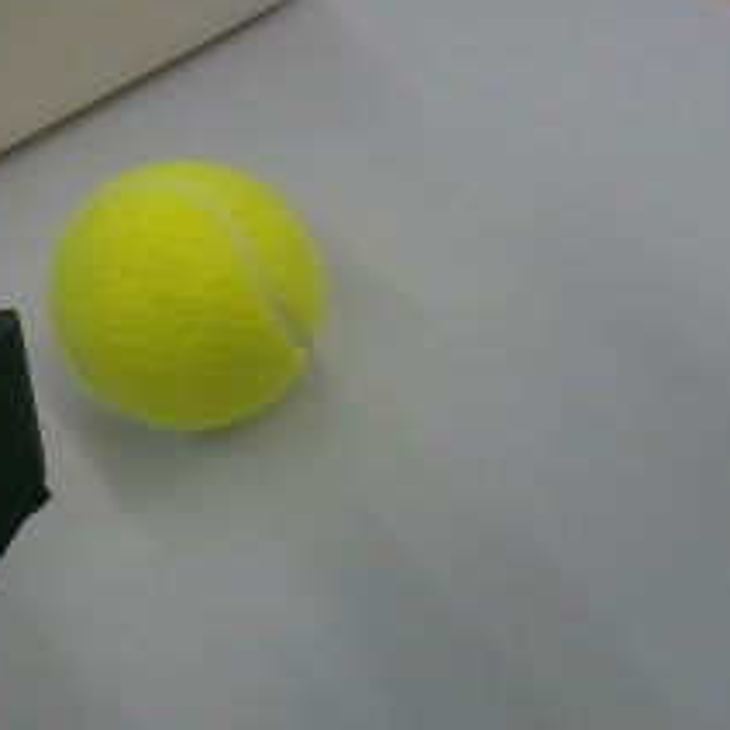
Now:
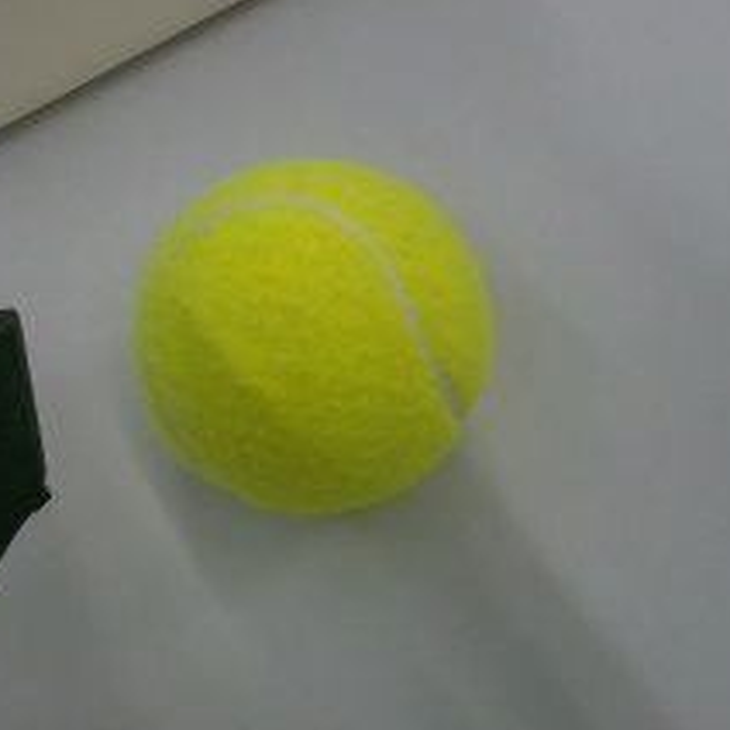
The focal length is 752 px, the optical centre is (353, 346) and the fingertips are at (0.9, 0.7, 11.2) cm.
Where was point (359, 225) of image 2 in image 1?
[207, 195]
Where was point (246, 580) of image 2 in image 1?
[152, 504]
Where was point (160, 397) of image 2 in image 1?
[67, 334]
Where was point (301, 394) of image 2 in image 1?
[167, 312]
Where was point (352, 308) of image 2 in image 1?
[201, 249]
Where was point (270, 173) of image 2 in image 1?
[145, 170]
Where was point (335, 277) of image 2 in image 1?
[188, 228]
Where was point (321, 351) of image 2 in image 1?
[179, 279]
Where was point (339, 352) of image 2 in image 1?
[192, 280]
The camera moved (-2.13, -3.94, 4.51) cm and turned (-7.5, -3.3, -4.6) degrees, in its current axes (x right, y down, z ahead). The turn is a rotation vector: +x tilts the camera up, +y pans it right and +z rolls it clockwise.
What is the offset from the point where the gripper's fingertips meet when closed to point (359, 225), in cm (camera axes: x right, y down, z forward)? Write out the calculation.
Match in image 1: (207, 195)
Lens distortion: small
With the camera's turn undone = (207, 195) rotated by (7.5, 3.3, 4.6) degrees = (264, 81)
Shift in y = 81 - 225 = -144 px
Pixels from centre = 81 - 346 = -265 px
Depth = (focal length * move down - pixels from centre * move ahead) / shift = (752 * (-3.94) - (-265) * 4.51) / (-144) = (-2962.88 - (-1195.15)) / (-144) = -1767.73 / (-144) = 12.3 cm
Right of the camera = (x - centre x) * depth / focal length = (359 - 353) * 12.3 / 752 = 0.1 cm
Down from the camera = (y - centre y) * depth / focal length = (225 - 346) * 12.3 / 752 = -2.0 cm
Offset = (right, down, depth) - fingertips = (0.1, -2.0, 12.3) - (0.9, 0.7, 11.2) = (-0.8, -2.7, 1.1) cm
Between the fingers? no
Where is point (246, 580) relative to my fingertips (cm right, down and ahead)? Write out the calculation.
Match in image 1: (152, 504)
Lens distortion: small
With the camera's turn undone = (152, 504) rotated by (7.5, 3.3, 4.6) degrees = (193, 388)
Shift in y = 388 - 580 = -192 px
Pixels from centre = 388 - 346 = 42 px
Depth = (focal length * move down - pixels from centre * move ahead) / shift = (752 * (-3.94) - 42 * 4.51) / (-192) = (-2962.88 - 189.42) / (-192) = -3152.3 / (-192) = 16.4 cm
Right of the camera = (x - centre x) * depth / focal length = (246 - 353) * 16.4 / 752 = -2.3 cm
Down from the camera = (y - centre y) * depth / focal length = (580 - 346) * 16.4 / 752 = 5.1 cm
Offset = (right, down, depth) - fingertips = (-2.3, 5.1, 16.4) - (0.9, 0.7, 11.2) = (-3.2, 4.4, 5.2) cm
Between the fingers? no
